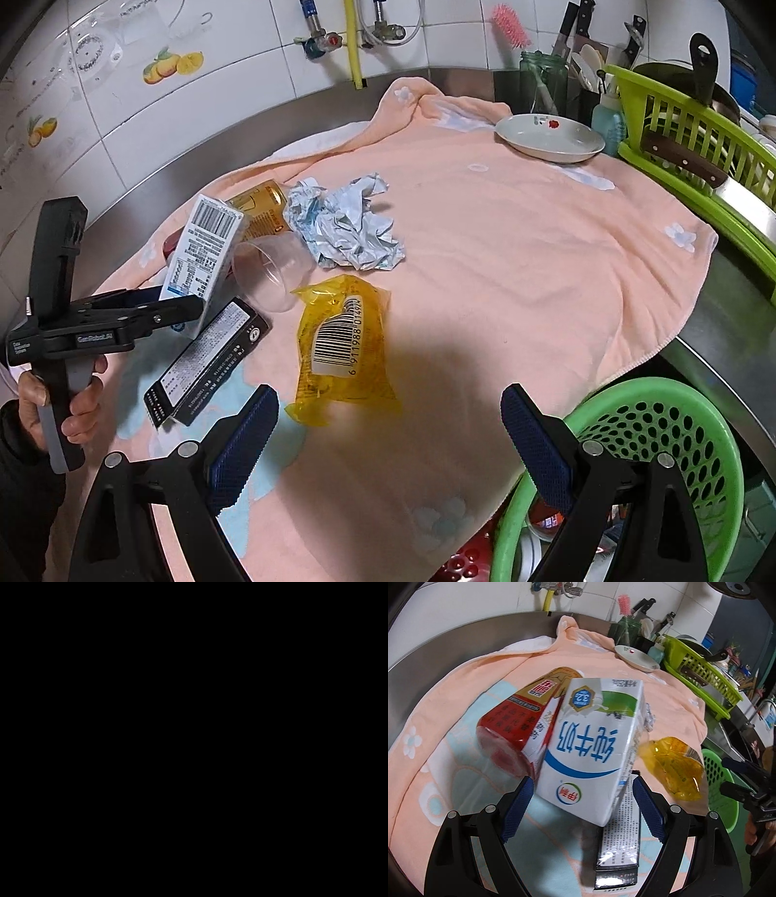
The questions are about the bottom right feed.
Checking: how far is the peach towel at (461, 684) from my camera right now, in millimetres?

167

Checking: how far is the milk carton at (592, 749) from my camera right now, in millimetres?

100

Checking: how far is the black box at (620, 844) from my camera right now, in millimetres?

107

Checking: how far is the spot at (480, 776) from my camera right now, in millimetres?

128

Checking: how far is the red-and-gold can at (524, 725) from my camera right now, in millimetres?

104

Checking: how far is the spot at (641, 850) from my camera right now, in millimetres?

120

